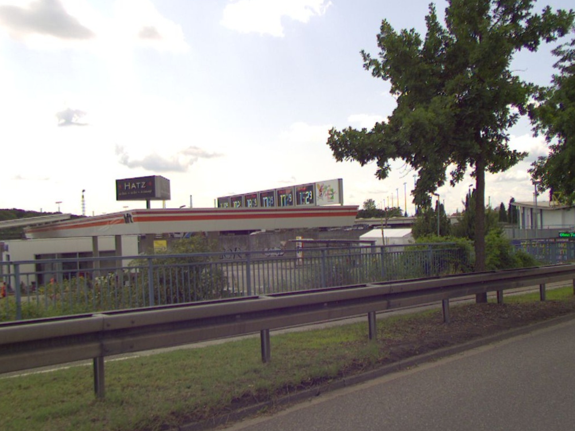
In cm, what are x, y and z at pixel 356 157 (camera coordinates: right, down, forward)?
(115, -94, 985)

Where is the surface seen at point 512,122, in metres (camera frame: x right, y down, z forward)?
(3.79, -1.51, 9.99)

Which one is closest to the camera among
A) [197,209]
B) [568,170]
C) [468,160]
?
[468,160]

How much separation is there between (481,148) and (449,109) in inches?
31.4

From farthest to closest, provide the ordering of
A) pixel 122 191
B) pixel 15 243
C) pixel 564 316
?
pixel 15 243 > pixel 122 191 > pixel 564 316

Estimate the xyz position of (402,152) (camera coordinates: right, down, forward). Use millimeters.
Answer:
(1914, -1018, 9736)

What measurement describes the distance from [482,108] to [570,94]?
42.1 feet

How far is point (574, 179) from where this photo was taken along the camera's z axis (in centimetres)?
2144

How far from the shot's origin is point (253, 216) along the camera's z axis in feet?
69.4

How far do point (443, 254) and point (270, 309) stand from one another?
11233 millimetres

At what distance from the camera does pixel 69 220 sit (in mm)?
28433

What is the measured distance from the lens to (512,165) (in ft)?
41.5

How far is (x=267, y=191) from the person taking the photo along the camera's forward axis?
1135 inches

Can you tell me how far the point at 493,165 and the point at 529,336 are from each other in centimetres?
505

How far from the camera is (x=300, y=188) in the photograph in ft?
85.6

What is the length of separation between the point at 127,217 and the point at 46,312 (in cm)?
1234

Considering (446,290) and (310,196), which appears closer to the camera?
(446,290)

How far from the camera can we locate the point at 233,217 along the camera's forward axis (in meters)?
20.8

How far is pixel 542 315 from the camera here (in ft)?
31.7

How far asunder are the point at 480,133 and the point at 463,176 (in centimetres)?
173

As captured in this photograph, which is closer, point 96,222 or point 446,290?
point 446,290

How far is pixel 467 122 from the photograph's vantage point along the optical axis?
33.2 feet

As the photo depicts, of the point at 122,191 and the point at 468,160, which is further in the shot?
the point at 122,191
